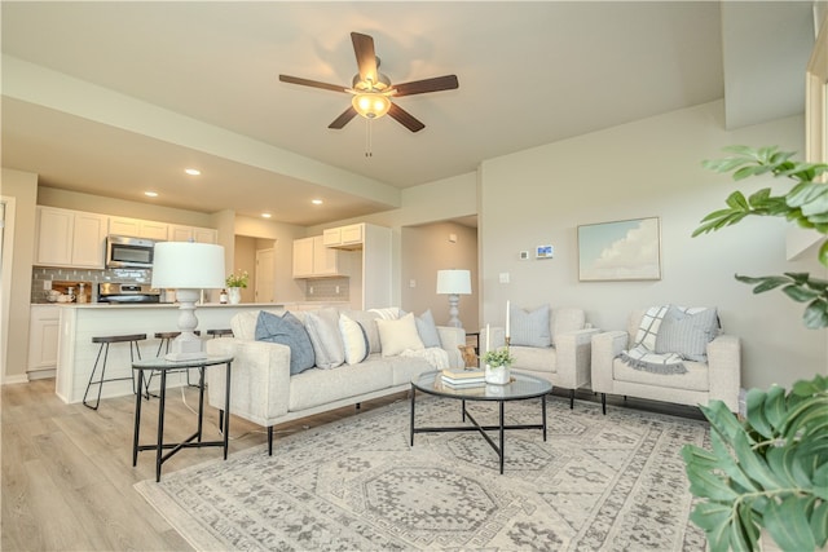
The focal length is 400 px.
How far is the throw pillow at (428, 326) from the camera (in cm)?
380.5
